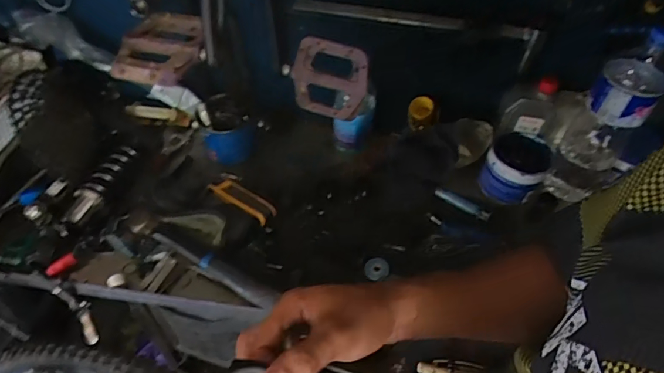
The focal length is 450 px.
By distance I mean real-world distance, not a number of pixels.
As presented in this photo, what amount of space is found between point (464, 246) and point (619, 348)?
0.49 meters

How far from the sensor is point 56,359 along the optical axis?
0.82m

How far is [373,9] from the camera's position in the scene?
2.320 ft

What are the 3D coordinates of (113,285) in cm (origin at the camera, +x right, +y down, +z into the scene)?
(-31.6, 14.4, 64.6)

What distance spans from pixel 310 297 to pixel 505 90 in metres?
0.56

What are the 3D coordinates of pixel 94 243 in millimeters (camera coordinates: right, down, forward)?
(-373, 90, 702)

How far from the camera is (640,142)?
689 mm

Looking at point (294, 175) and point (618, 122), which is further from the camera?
point (294, 175)

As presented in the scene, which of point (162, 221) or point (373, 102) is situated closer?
point (162, 221)

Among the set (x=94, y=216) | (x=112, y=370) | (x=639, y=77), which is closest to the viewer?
(x=639, y=77)

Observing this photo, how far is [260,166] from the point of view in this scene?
793 mm

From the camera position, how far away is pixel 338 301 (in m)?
0.34

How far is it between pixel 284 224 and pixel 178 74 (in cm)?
32.2

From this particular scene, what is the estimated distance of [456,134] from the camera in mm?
770

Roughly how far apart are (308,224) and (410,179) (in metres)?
0.19

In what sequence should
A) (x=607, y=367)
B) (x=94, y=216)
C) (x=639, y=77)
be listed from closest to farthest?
(x=607, y=367) < (x=639, y=77) < (x=94, y=216)

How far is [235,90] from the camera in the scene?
779mm

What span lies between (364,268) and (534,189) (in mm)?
318

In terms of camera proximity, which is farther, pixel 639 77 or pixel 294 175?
pixel 294 175

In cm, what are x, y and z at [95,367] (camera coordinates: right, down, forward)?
(-42.0, 32.2, 79.5)

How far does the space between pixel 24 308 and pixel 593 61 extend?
1.07 m

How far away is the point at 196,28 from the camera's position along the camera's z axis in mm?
522

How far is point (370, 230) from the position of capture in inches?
29.38
